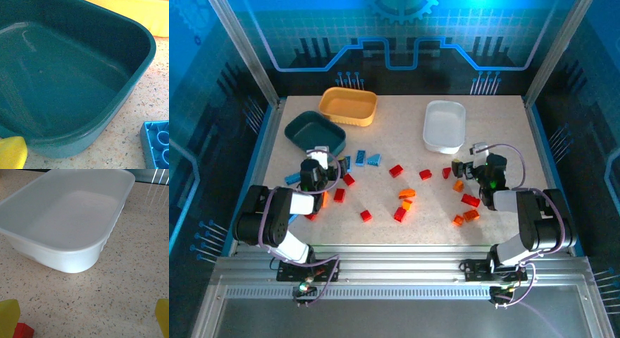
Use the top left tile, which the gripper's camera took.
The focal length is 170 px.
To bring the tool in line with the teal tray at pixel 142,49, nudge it right.
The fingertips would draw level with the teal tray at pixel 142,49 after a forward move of 4.4 in.
